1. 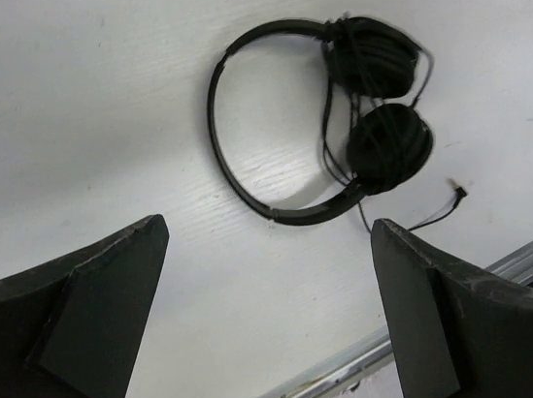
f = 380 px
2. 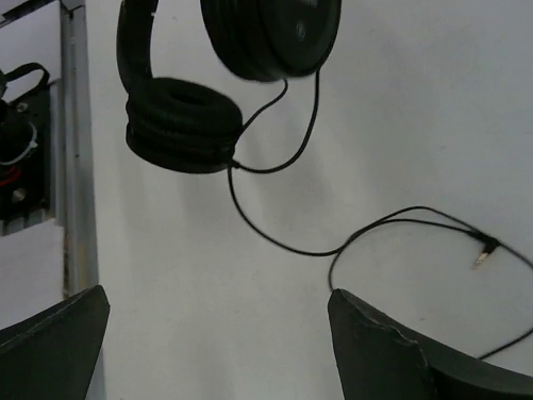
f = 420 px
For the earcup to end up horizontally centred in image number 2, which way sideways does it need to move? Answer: right
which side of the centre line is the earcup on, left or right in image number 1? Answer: right
